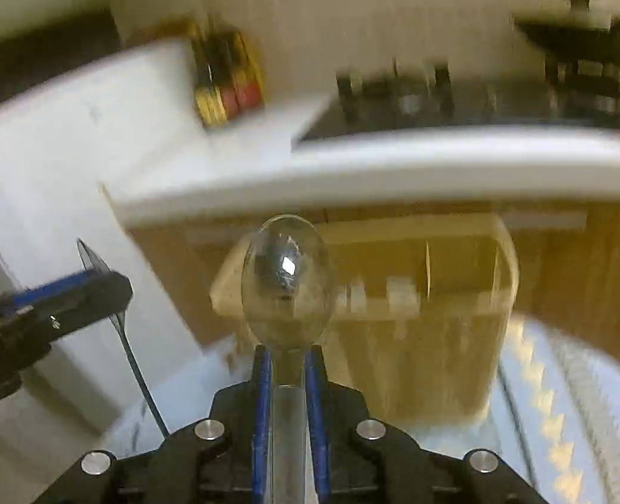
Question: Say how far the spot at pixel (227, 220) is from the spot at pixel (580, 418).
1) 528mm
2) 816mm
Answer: 1

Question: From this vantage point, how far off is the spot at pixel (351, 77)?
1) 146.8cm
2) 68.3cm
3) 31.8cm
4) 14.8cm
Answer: 2

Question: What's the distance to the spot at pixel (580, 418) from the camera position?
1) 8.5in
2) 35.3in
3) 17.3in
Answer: 1

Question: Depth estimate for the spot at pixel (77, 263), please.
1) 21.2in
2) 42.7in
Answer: 1

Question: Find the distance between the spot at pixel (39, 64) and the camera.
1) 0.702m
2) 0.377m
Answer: 1

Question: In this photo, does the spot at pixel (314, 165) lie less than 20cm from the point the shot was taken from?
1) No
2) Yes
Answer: 1

